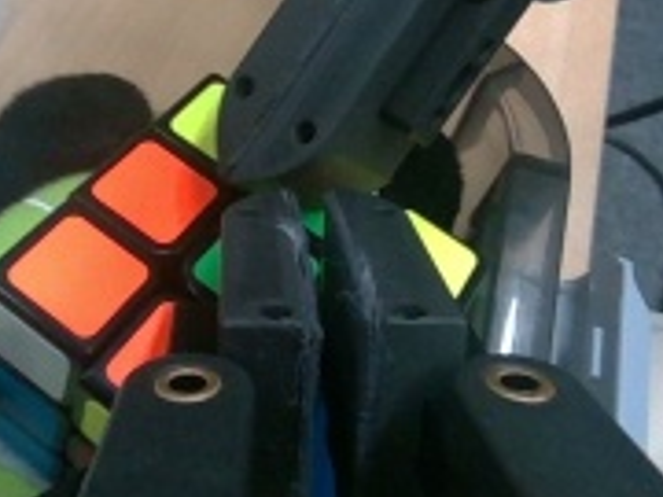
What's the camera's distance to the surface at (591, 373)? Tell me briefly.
In this image, the depth of the surface at (591, 373) is roughly 5.9 in.
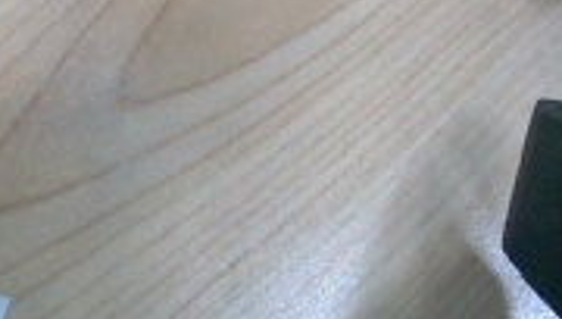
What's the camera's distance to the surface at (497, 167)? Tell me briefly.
In this image, the depth of the surface at (497, 167) is roughly 4.6 in.
